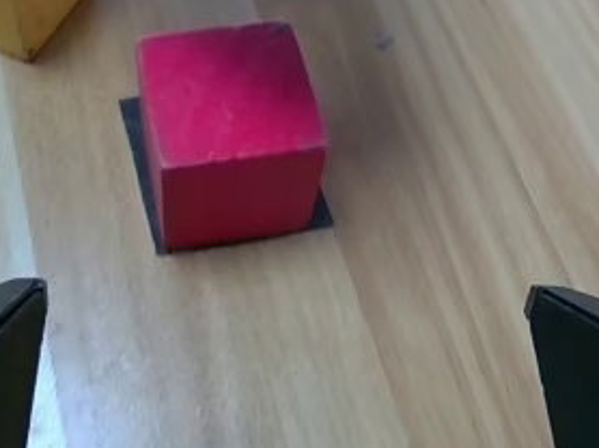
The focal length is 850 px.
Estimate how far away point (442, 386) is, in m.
0.211
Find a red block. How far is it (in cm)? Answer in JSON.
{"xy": [235, 143], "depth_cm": 19.5}
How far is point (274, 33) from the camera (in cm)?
21.1
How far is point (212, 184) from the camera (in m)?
0.200
